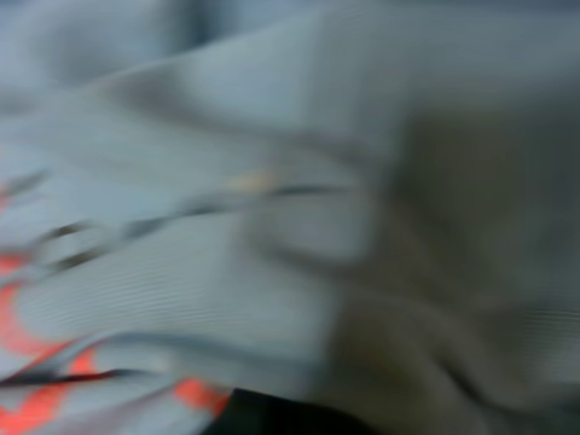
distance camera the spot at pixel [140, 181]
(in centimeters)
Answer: 10.2 centimeters.
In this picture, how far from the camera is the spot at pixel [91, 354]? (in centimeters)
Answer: Looks like 10.6 centimeters.
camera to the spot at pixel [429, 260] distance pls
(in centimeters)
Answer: The spot at pixel [429, 260] sits about 9.1 centimeters away.
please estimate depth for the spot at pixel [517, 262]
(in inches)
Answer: Roughly 3.4 inches from the viewpoint.
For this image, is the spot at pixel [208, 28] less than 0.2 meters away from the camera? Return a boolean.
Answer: true
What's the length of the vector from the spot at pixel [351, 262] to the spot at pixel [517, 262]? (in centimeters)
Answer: roughly 3.7 centimeters
